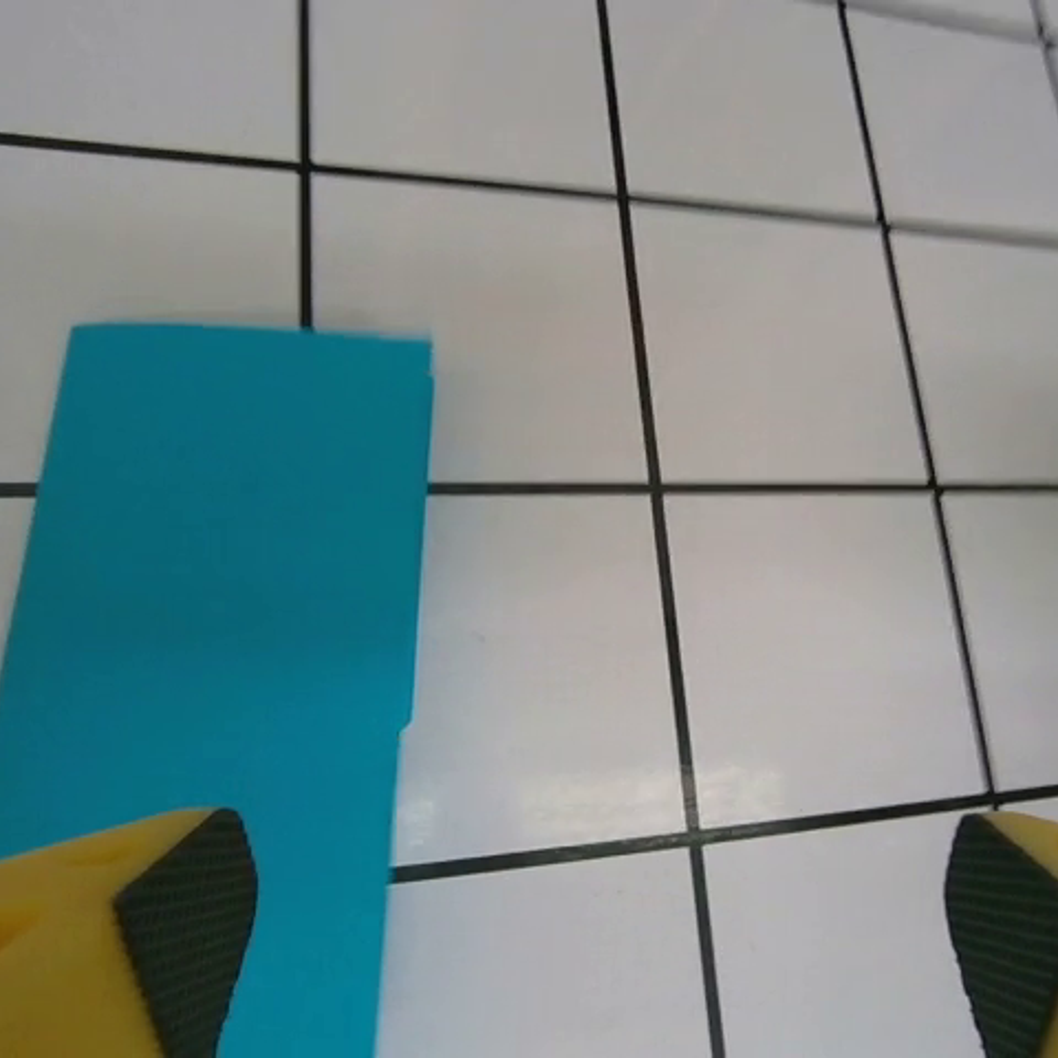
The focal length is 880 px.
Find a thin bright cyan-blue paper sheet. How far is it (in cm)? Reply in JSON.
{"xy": [217, 611], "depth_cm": 21.8}
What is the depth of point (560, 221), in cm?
27.7
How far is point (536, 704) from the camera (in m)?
0.236
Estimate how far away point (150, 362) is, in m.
0.229
